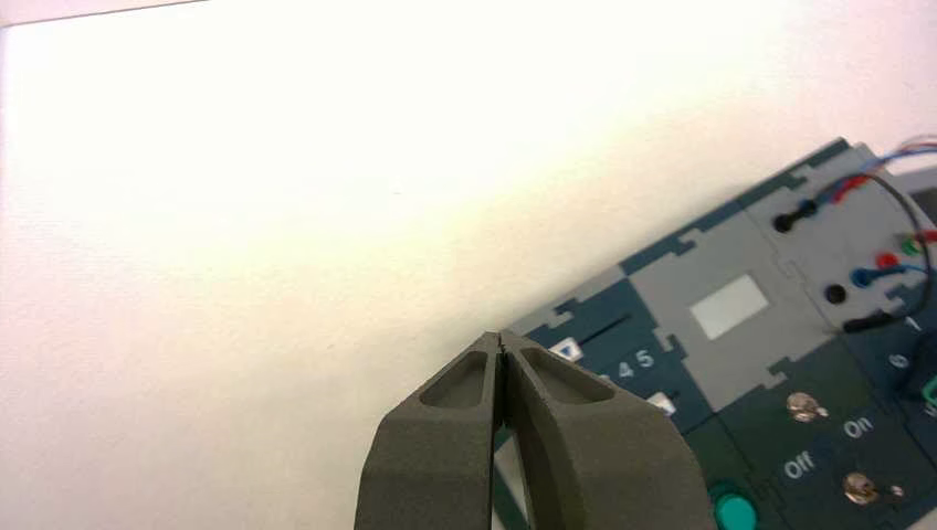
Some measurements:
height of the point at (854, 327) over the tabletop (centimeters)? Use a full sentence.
Relative to the tabletop, the height of the point at (854, 327) is 8.8 centimeters.

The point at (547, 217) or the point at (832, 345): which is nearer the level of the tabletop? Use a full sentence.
Of the point at (547, 217) and the point at (832, 345), the point at (547, 217) is lower.

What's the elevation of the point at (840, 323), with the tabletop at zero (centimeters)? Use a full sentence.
Relative to the tabletop, the height of the point at (840, 323) is 8.6 centimeters.

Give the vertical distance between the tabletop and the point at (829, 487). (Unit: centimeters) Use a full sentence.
Measured up from the tabletop, the point at (829, 487) is at 8.7 centimeters.

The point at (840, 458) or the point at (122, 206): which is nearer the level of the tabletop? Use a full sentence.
Of the point at (840, 458) and the point at (122, 206), the point at (122, 206) is lower.

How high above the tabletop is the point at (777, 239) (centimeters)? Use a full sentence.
The point at (777, 239) is 8.6 centimeters above the tabletop.

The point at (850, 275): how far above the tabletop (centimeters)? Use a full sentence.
The point at (850, 275) is 8.7 centimeters above the tabletop.

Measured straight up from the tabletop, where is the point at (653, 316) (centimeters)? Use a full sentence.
The point at (653, 316) is 8.6 centimeters above the tabletop.

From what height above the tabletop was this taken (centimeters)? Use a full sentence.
The lens's height over the tabletop is 38.8 centimeters.

